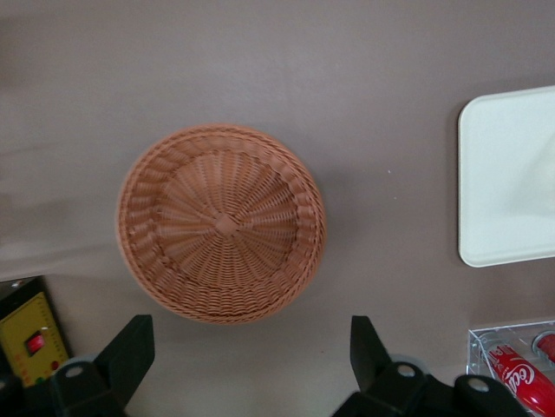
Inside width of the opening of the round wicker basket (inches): 10.7
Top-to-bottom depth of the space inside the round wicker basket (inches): 1.8
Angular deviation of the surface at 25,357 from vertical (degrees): 1
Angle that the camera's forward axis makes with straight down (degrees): 14
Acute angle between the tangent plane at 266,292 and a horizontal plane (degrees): 58
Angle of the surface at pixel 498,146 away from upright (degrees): 90
